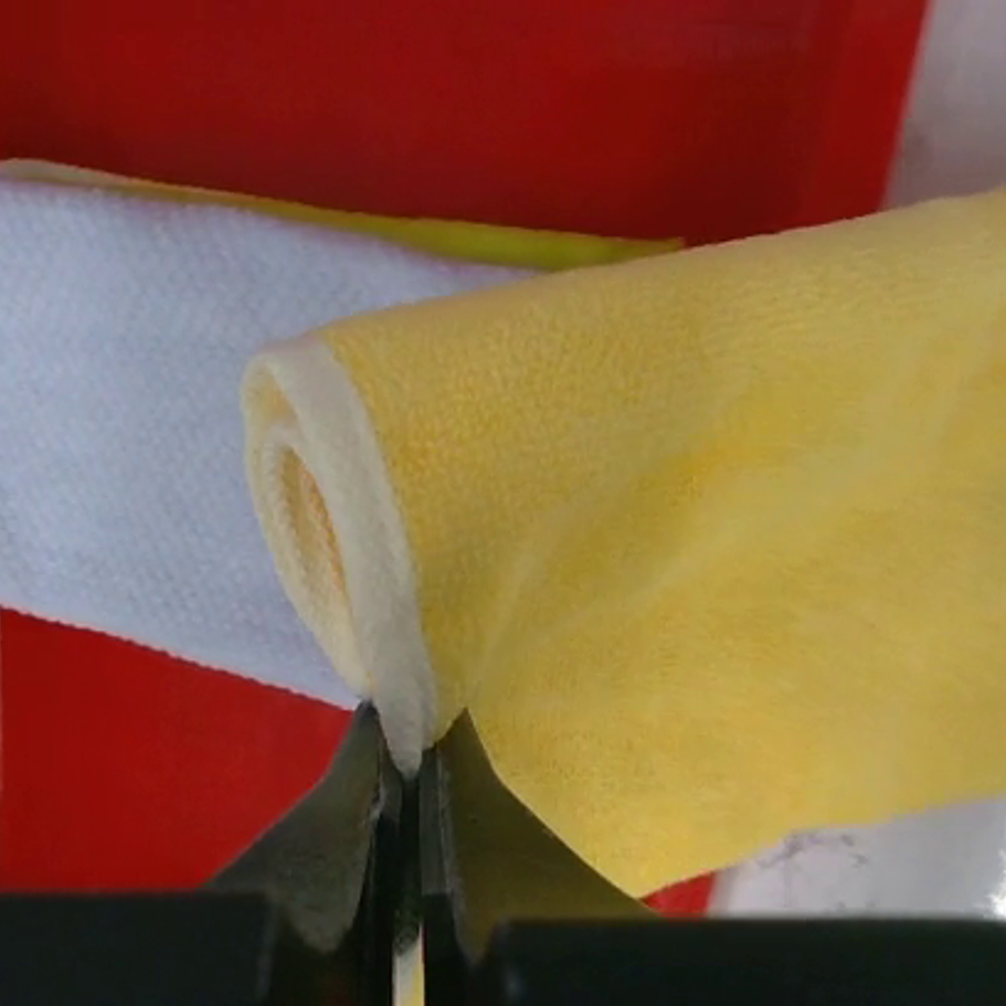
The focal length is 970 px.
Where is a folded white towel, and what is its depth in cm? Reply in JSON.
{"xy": [43, 469], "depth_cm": 27.8}
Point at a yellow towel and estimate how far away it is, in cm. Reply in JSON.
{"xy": [782, 543], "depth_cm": 18.0}
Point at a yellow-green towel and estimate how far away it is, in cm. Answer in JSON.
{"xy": [437, 240], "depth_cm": 24.9}
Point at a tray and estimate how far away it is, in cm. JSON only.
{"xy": [363, 99], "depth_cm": 27.3}
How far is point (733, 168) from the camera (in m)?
0.248
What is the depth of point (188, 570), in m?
0.273
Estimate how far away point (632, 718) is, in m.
0.175
